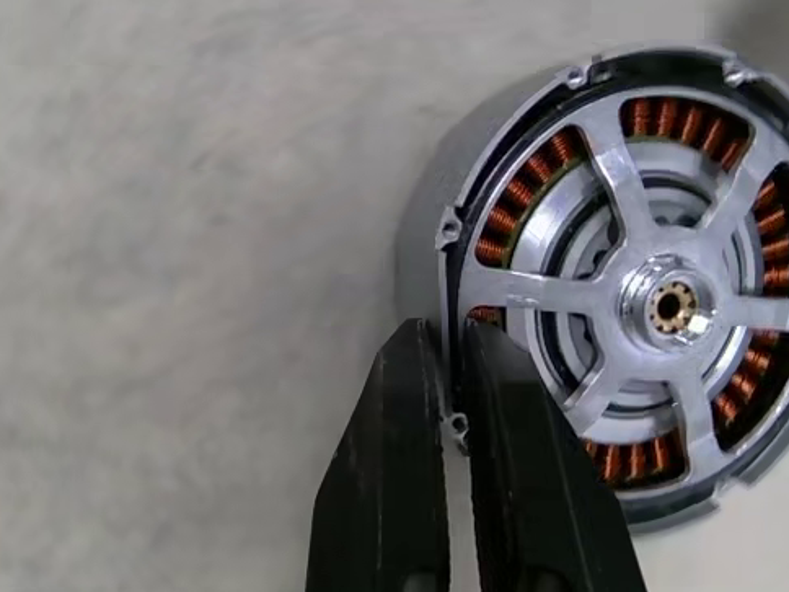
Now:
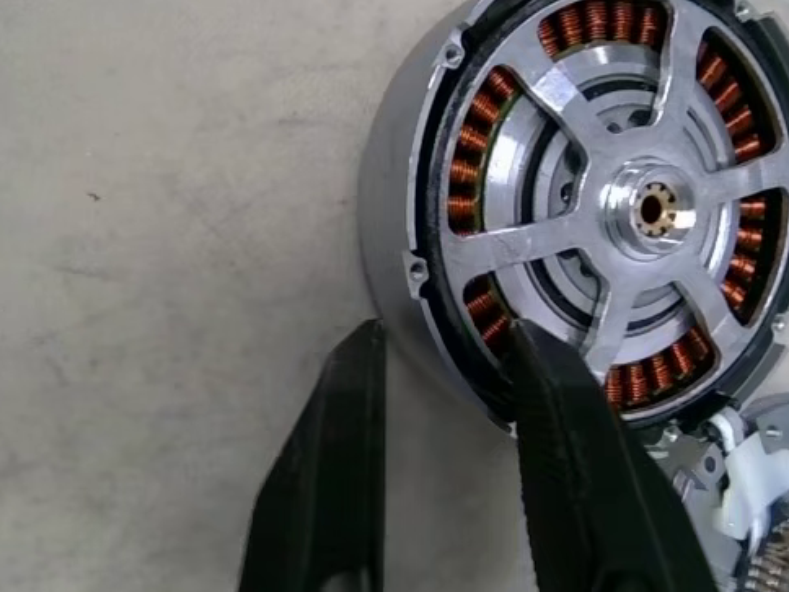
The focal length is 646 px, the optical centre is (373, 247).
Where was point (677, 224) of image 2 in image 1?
moved
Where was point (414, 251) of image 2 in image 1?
moved
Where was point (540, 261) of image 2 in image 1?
moved
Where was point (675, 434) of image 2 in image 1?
hidden
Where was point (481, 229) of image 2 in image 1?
moved
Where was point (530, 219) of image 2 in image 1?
moved
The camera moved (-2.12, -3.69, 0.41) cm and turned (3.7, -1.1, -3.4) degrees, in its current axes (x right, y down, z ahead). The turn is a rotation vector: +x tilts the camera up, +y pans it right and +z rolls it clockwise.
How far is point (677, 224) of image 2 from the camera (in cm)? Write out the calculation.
Same point in image 1: it moved, so can't triangulate
Estimated depth ≈ 10.9 cm
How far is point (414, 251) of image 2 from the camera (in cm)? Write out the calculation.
Same point in image 1: it moved, so can't triangulate
Estimated depth ≈ 10.0 cm
